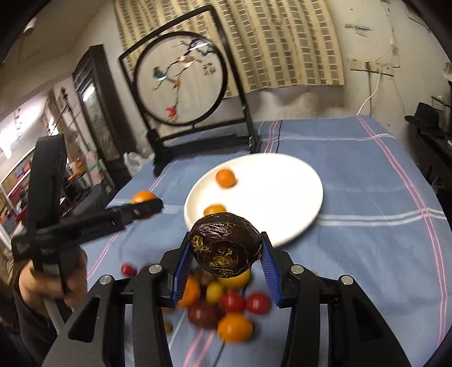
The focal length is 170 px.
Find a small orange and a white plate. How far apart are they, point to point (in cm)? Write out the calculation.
Small orange: at (225, 177), depth ≈ 36.8 cm
White plate: at (276, 192), depth ≈ 32.9 cm
Difference across the image ≈ 10.6 cm
Depth difference = 36.8 - 32.9 = 3.9 cm
Total distance = √(difference across the image² + depth difference²) = √(10.6² + 3.9²) = 11.3 cm
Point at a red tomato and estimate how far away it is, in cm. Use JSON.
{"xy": [258, 302], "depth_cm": 16.6}
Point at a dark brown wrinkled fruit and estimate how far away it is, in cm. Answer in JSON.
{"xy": [204, 315], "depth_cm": 16.2}
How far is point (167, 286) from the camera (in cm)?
6.5
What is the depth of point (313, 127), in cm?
51.8
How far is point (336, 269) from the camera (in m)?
0.182
